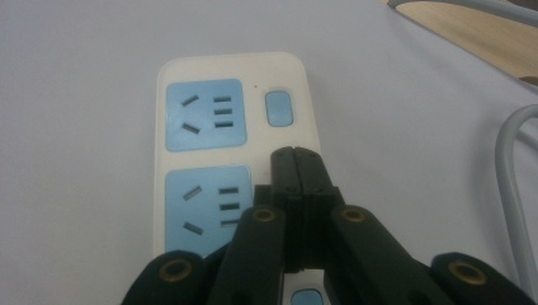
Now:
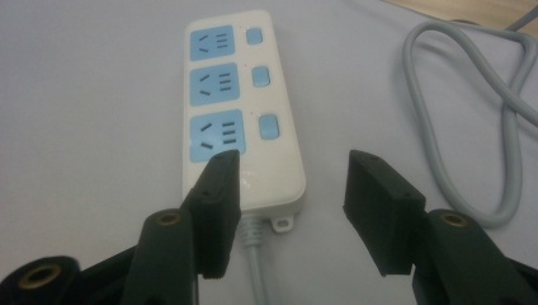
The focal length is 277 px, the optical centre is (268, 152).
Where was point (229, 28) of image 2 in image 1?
[235, 86]
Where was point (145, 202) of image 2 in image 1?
out of view
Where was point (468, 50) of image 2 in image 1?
out of view
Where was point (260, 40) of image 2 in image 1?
[290, 118]
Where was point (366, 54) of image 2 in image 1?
[433, 134]
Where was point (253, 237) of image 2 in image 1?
out of view
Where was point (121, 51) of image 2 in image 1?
[46, 80]
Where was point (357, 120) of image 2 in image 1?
[424, 256]
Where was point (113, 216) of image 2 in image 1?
out of view
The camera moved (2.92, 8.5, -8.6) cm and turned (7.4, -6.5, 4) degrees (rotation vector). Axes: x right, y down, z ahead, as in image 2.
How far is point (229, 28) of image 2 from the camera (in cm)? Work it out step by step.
In image 1: (235, 86)
Lens distortion: small
Without the rotation = (235, 86) rotated by (-7.4, 6.5, -4) degrees = (264, 125)
Parallax in y = 125 - 28 = 97 px
Pixels from centre = 125 - 152 = -27 px
Depth = (focal length · move down - pixels from centre · move ahead) / parallax = (277 · 8.5 - (-27) · (-8.6)) / 97 = (2354.5 - 232.2) / 97 = 2122.3 / 97 = 21.9 cm
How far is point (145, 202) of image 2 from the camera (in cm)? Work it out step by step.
In image 1: out of view, so can't triangulate
Depth ≈ 18.8 cm
